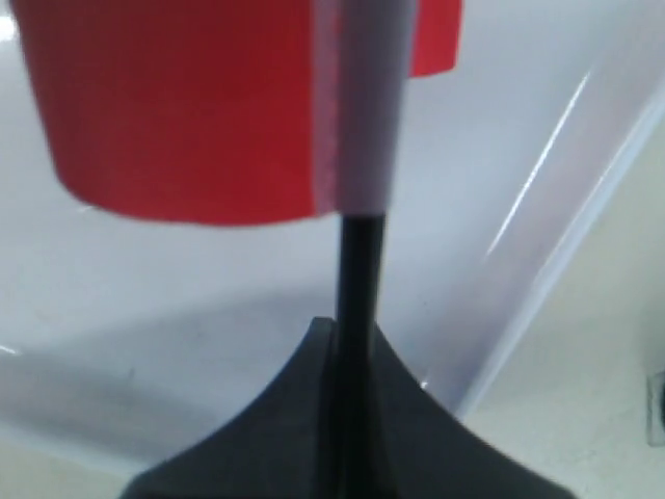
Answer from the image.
The spot at (521, 41) appears at a camera distance of 14 cm.
Of the spot at (369, 334) and the spot at (156, 365), the lower depth value goes to the spot at (369, 334).
The spot at (449, 219) appears at a camera distance of 15 cm.
From the viewpoint of this photo, the spot at (423, 257) is 15 cm away.
In this image, the depth of the spot at (592, 247) is roughly 16 cm.
The spot at (439, 355) sits 16 cm from the camera.
The spot at (439, 355) lies at a distance from the spot at (449, 219) of about 4 cm.
